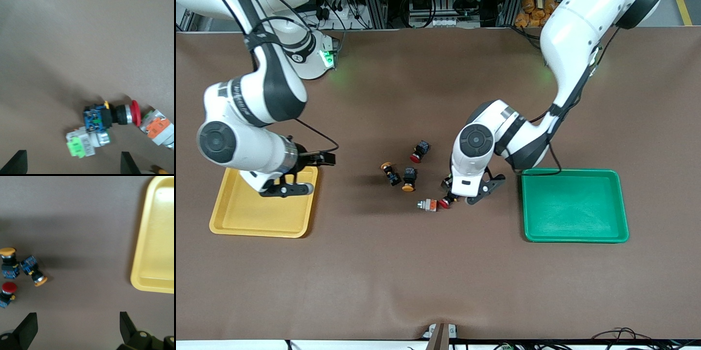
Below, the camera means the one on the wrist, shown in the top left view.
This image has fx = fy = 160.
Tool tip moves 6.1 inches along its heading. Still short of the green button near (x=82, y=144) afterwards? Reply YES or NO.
NO

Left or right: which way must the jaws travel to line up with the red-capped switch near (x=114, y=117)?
right

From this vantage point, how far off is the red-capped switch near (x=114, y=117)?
around 9 inches

